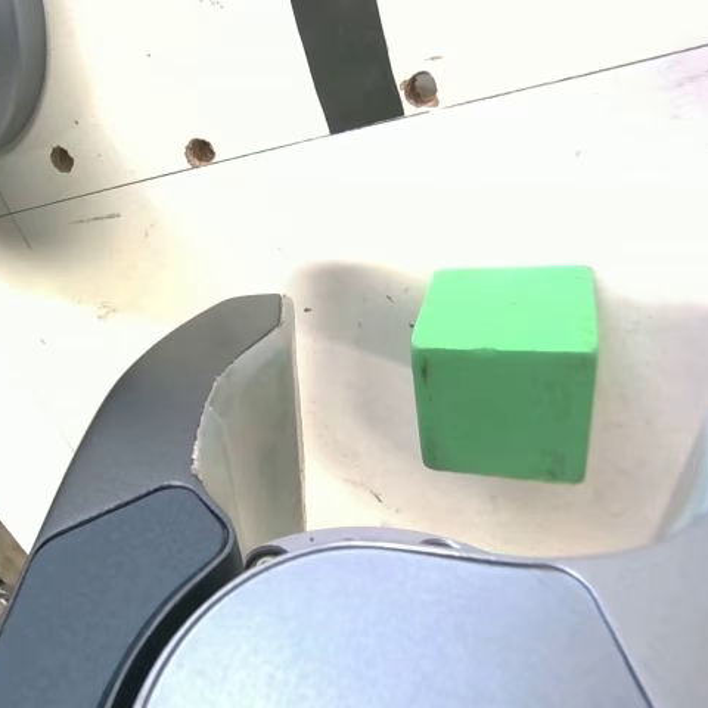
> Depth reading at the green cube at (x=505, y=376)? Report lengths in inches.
5.1 in
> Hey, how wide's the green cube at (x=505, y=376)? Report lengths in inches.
1.5 in
